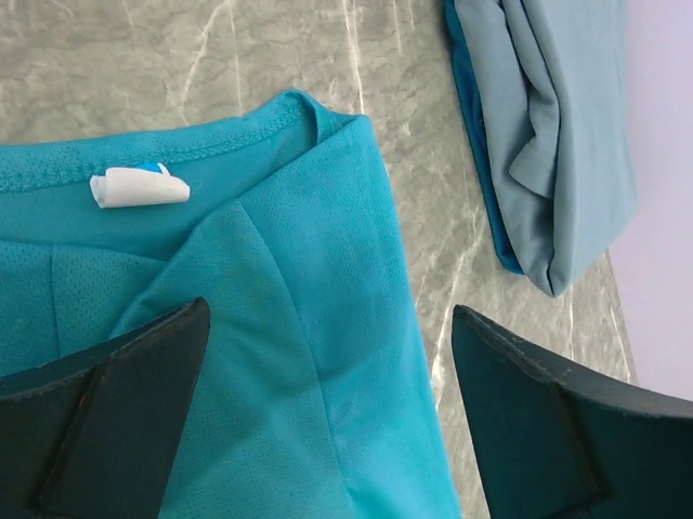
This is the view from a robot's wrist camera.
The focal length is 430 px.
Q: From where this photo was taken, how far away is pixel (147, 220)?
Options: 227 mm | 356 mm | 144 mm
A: 144 mm
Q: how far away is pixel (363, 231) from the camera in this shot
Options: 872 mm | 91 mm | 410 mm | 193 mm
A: 193 mm
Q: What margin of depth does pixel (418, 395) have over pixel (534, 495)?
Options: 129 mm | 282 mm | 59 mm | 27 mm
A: 129 mm
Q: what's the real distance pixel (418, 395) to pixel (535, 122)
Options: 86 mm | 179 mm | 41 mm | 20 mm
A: 179 mm
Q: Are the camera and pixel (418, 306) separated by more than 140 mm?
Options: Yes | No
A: Yes
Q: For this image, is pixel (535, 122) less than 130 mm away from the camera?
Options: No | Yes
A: No
